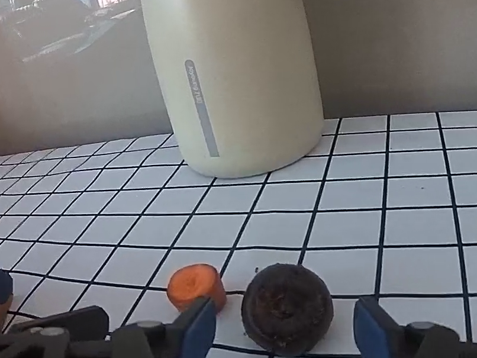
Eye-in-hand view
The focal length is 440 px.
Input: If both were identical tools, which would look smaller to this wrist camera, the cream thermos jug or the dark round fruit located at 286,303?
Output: The cream thermos jug.
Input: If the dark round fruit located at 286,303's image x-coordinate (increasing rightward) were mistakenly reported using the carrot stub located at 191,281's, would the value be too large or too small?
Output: Too small.
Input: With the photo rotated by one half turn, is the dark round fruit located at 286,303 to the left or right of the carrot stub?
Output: Left.
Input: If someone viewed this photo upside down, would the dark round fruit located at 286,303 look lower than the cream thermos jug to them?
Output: No.
